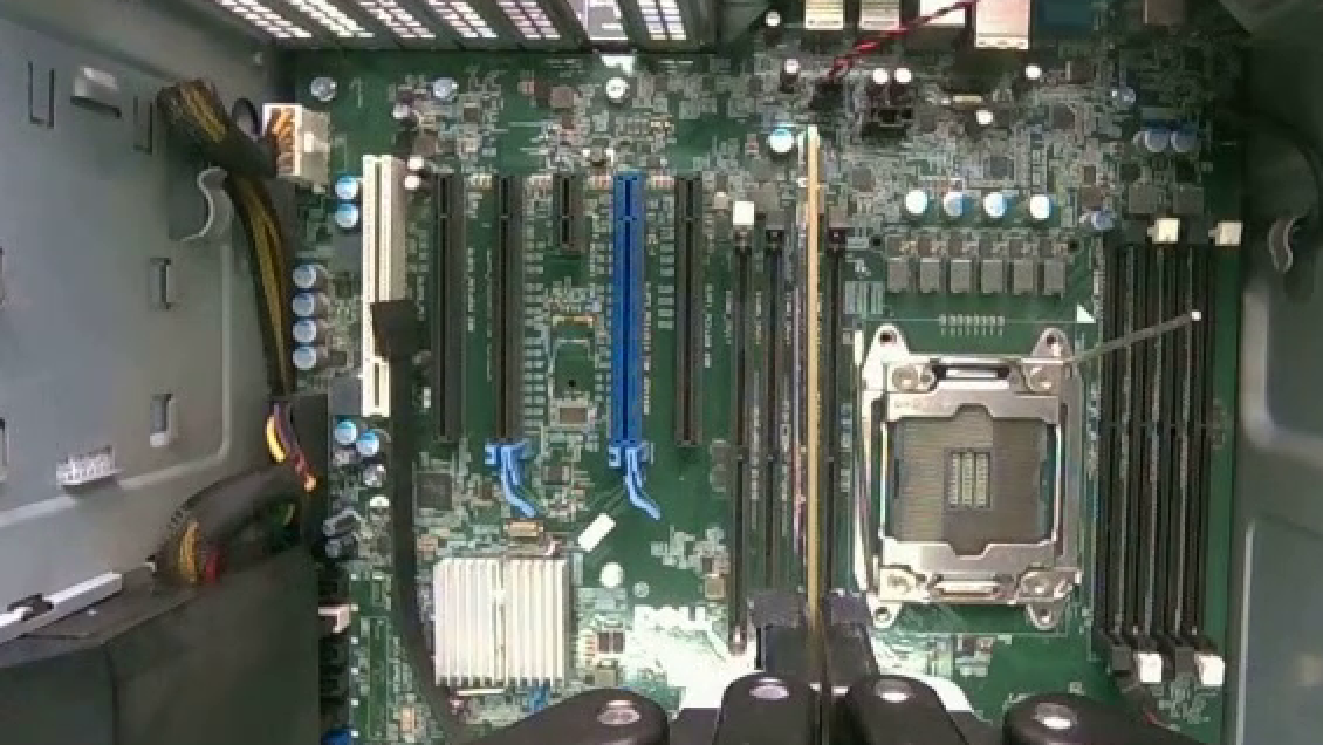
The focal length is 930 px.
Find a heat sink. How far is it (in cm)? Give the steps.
Pixel: (497, 619)
Edge pixels: (434, 623), (572, 623)
Size in pixels = 572 − 434 = 138 px
Actual size ≈ 4.6 cm
Depth = focal length × actual size / size in pixels = 930 × 4.6 / 138 = 31.0 cm
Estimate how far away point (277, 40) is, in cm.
30.4
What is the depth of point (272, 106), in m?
0.291
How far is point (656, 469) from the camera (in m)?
0.317
